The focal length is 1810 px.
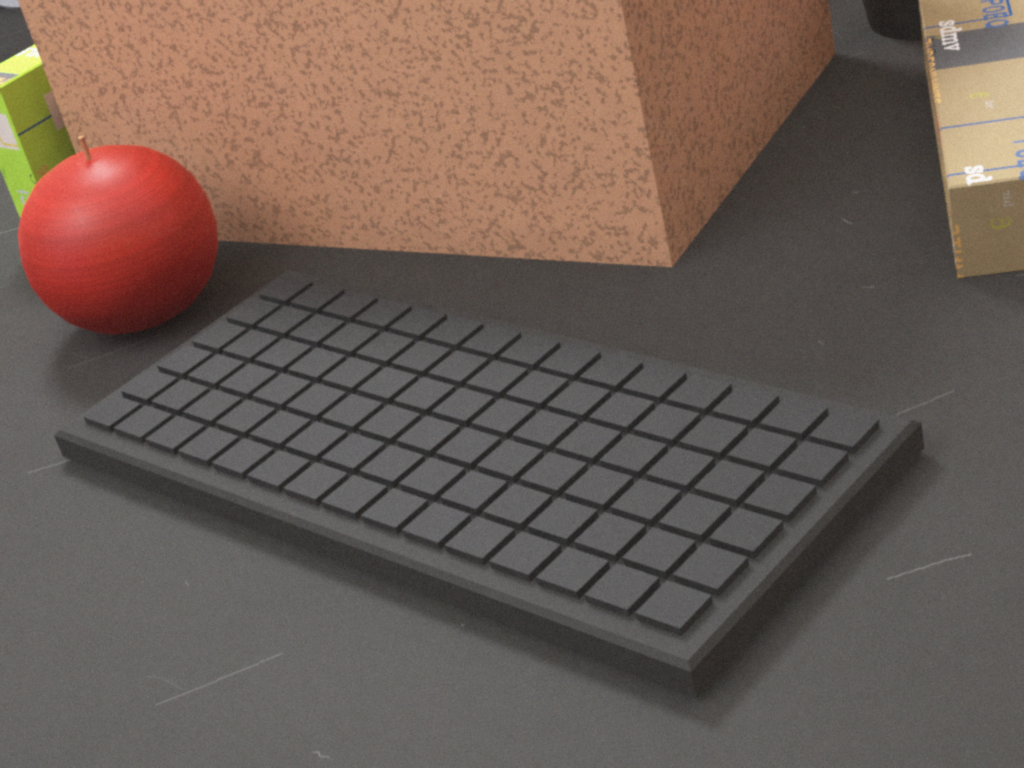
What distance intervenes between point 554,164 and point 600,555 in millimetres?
220

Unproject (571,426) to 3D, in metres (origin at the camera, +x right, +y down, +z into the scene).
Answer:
(0.020, 0.014, 0.616)

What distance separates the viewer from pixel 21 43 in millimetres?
1152

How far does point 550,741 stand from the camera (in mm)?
513

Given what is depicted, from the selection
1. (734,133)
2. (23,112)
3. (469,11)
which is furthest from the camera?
(23,112)

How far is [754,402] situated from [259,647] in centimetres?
18.1

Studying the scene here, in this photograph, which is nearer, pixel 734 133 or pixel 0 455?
pixel 0 455

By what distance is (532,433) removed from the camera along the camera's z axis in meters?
0.617

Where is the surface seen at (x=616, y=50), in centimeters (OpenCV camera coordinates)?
(3.9, -12.5, 68.1)

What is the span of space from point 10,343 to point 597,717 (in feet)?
1.277

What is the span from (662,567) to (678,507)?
0.029 m

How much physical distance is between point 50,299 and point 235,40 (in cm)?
13.4

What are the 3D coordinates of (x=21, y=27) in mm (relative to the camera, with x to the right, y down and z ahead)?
(-319, -232, 1180)

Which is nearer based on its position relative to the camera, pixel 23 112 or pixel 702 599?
pixel 702 599

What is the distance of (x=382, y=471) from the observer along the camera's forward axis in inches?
24.29

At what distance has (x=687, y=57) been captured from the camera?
72.3cm

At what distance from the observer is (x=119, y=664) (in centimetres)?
58.7

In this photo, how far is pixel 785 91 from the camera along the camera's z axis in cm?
81.6

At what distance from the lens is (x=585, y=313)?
0.711m

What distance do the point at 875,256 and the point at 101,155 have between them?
0.318 meters

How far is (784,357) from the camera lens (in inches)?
25.75

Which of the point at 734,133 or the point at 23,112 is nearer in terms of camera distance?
the point at 734,133

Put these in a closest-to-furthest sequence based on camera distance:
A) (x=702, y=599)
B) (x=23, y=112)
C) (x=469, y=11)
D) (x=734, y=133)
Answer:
(x=702, y=599) → (x=469, y=11) → (x=734, y=133) → (x=23, y=112)
